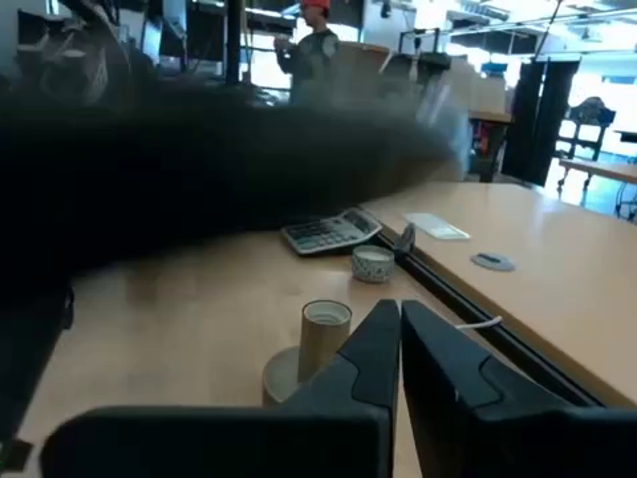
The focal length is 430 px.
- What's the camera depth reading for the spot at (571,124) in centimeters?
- Around 490cm.
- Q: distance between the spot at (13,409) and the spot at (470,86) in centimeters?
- Around 268cm.
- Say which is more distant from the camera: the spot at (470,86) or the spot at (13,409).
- The spot at (470,86).
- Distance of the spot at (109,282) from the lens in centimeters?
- Around 55cm.
